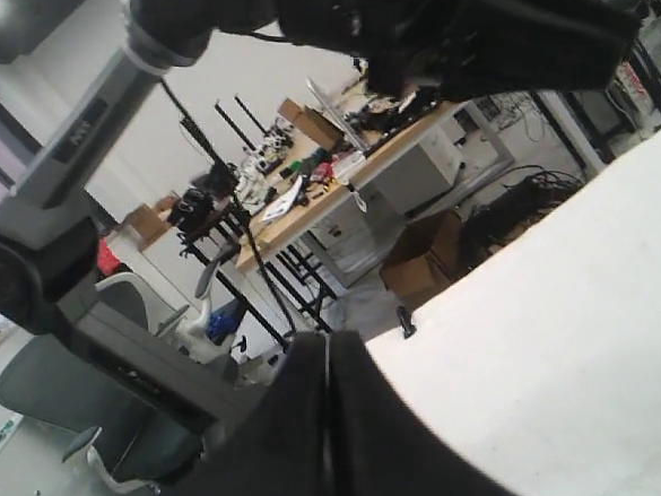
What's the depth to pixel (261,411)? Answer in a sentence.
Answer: The estimated depth of pixel (261,411) from the camera is 86 millimeters.
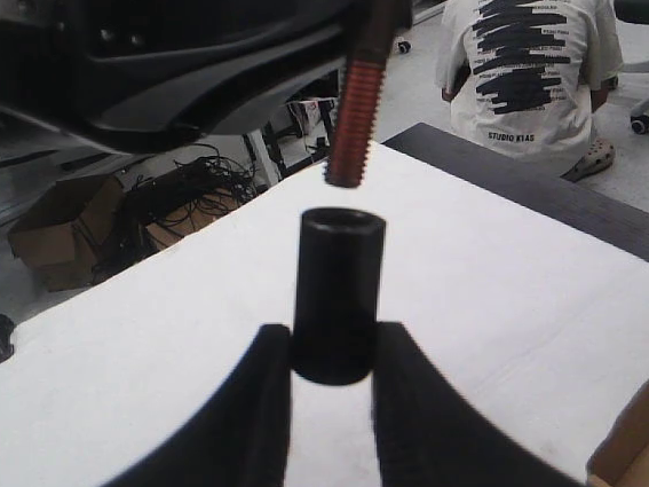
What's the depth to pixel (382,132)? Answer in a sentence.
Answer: The estimated depth of pixel (382,132) from the camera is 2379 millimeters.
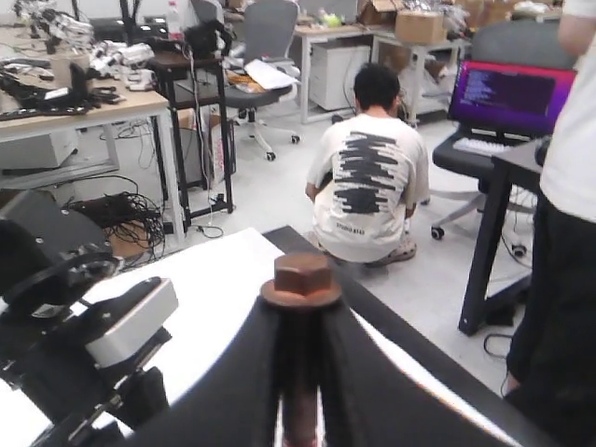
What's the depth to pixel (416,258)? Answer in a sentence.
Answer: The estimated depth of pixel (416,258) from the camera is 2162 millimeters.
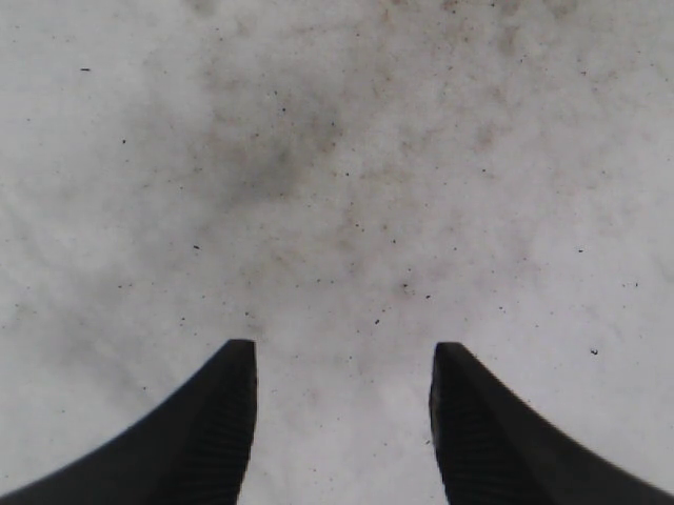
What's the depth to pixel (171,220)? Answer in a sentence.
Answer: The estimated depth of pixel (171,220) from the camera is 197 millimeters.
